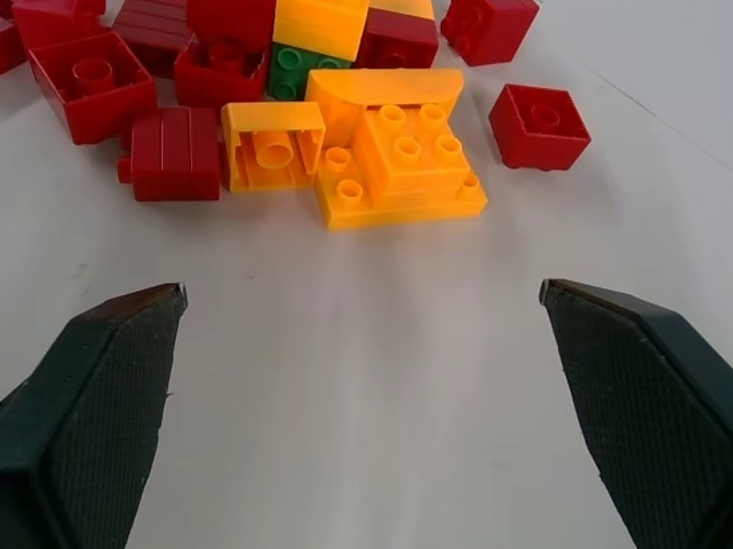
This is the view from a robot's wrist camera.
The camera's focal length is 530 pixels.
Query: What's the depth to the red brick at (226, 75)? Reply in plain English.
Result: Measured from the camera, the red brick at (226, 75) is 0.183 m away.
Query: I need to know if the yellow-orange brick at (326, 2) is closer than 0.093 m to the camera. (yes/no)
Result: no
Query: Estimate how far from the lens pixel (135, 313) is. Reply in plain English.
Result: Along the camera's viewing axis, pixel (135, 313) is 0.078 m out.
